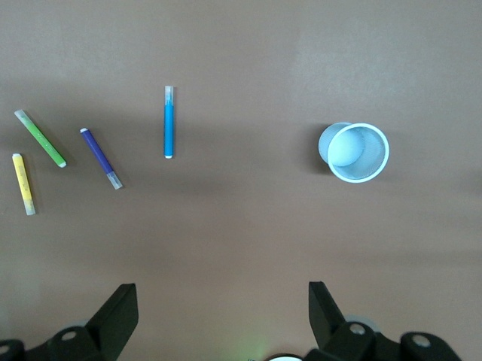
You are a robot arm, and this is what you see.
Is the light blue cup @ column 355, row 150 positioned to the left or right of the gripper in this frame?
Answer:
Right for the light blue cup @ column 355, row 150.
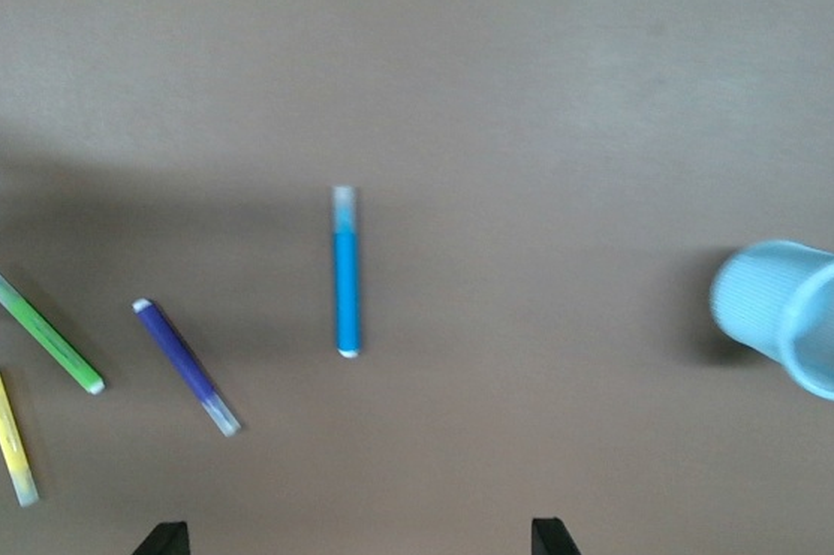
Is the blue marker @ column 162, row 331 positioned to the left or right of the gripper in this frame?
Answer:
Left for the blue marker @ column 162, row 331.
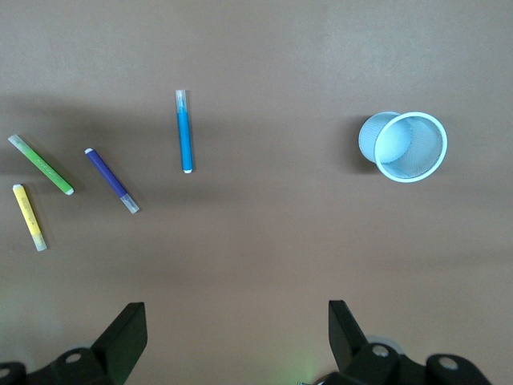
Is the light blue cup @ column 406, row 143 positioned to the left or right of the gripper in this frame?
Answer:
Right for the light blue cup @ column 406, row 143.
